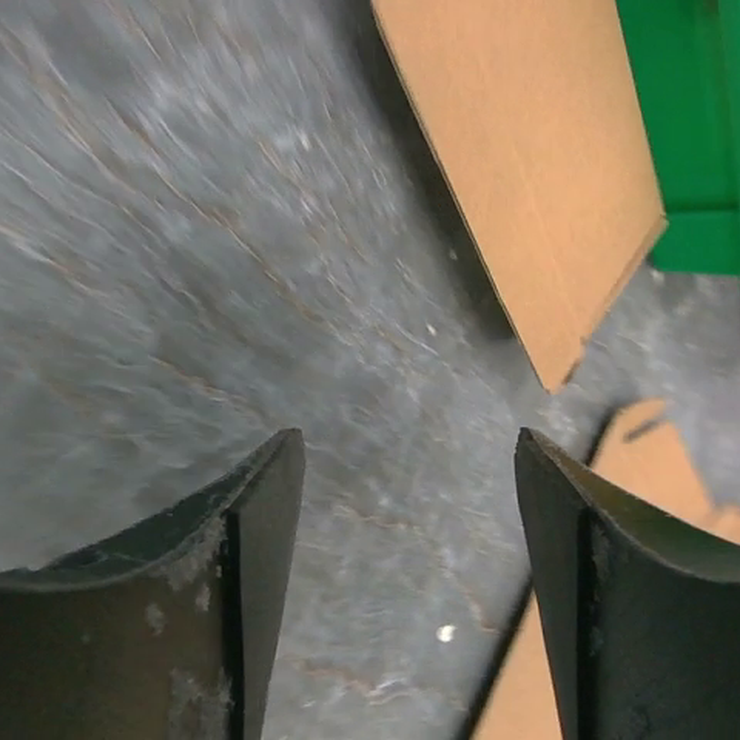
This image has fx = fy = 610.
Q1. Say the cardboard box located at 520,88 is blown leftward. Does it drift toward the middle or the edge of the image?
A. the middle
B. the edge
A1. A

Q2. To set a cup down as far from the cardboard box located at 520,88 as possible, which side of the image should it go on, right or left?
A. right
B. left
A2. B

